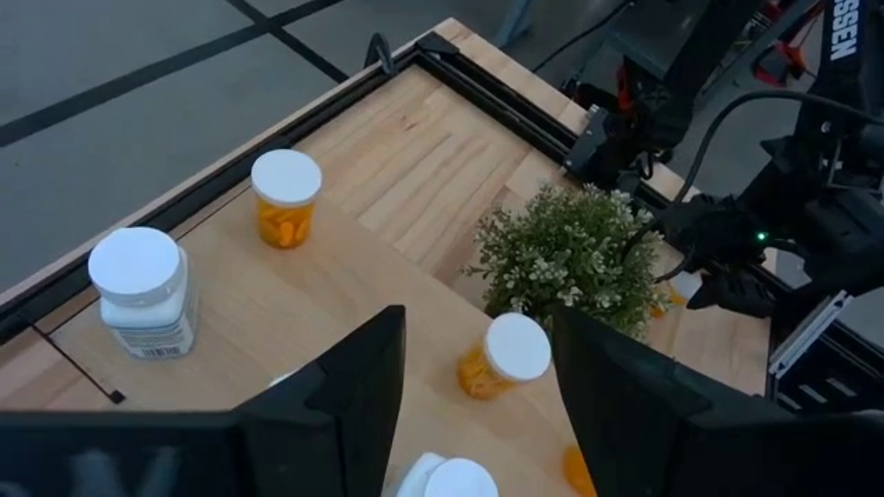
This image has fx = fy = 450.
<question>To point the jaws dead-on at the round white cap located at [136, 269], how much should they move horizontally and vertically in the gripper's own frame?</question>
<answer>left: 16.4 centimetres, then down: 2.8 centimetres</answer>
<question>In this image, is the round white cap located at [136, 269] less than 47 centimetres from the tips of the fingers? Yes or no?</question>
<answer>yes</answer>
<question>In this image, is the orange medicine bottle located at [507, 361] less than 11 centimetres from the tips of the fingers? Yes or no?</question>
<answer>no</answer>
